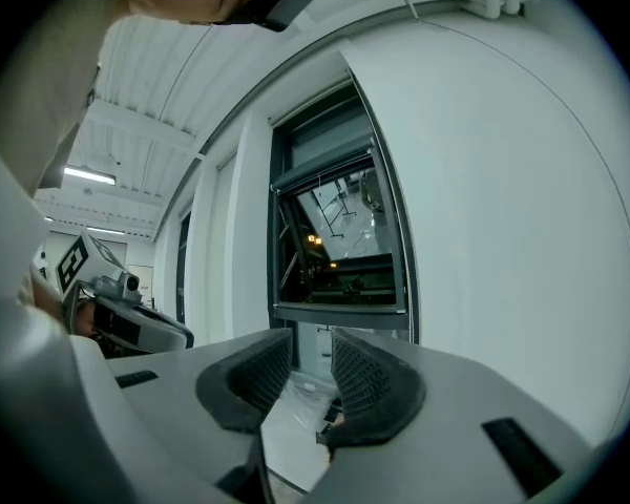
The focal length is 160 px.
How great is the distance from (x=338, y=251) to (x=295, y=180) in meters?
0.665

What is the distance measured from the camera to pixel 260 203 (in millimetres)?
990

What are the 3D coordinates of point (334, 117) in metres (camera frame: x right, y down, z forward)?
(0.171, -1.150, 1.112)

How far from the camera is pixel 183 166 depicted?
5.259ft

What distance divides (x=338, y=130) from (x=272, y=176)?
69.0 cm

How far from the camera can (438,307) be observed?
29.9 centimetres

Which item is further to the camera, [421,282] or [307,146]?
[307,146]

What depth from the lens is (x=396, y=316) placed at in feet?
1.929

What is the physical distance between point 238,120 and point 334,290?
177.3cm

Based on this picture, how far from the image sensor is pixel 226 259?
31.39 inches

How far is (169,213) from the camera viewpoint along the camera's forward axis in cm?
259.3

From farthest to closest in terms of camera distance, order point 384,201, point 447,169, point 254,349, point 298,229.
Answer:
point 298,229 → point 384,201 → point 447,169 → point 254,349

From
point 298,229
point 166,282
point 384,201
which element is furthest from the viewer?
point 166,282

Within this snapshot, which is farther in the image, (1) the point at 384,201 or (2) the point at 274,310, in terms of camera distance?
(2) the point at 274,310

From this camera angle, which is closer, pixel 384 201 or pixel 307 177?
pixel 384 201

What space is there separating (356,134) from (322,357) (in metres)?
1.663

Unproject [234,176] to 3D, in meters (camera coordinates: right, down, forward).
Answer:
(-0.511, -0.480, 0.895)

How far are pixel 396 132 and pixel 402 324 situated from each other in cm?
69.0

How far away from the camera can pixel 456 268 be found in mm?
288

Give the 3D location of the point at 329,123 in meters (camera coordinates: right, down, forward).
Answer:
(0.130, -1.128, 1.170)

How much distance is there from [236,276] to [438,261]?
0.839 m

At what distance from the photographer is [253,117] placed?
3.240ft

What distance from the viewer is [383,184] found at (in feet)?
2.171
